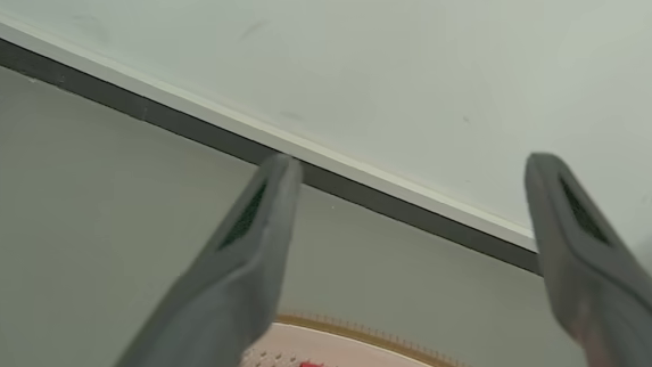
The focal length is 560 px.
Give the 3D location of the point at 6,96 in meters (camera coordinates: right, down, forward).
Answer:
(-0.393, -0.110, 0.728)

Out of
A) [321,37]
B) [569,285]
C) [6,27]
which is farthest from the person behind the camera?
[6,27]

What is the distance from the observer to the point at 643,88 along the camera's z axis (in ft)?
1.98

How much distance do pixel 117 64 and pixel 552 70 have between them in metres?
0.54

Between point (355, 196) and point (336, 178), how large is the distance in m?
0.04

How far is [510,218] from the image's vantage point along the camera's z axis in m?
0.78

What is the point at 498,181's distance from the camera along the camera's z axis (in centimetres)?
73.9

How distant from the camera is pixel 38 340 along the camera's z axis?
21.72 inches

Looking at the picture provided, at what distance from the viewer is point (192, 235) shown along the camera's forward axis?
685 millimetres

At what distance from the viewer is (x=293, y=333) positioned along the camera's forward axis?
482 millimetres

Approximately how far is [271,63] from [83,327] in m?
0.34

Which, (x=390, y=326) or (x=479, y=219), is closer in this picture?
(x=390, y=326)

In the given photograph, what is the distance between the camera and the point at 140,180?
71.2cm

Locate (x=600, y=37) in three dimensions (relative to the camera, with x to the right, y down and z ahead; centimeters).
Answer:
(30.5, -16.2, 57.4)

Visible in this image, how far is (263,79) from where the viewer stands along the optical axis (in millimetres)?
702

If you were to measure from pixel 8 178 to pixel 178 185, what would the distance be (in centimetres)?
17.9

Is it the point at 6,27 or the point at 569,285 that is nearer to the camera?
the point at 569,285

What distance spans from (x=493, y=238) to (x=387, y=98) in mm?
280

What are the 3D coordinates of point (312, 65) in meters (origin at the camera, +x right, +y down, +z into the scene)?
(-0.016, -0.144, 0.676)

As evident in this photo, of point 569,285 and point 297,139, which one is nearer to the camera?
point 569,285

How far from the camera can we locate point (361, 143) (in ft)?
2.42

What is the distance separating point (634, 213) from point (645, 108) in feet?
0.57

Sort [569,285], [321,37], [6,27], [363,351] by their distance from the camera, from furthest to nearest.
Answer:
[6,27] → [321,37] → [363,351] → [569,285]
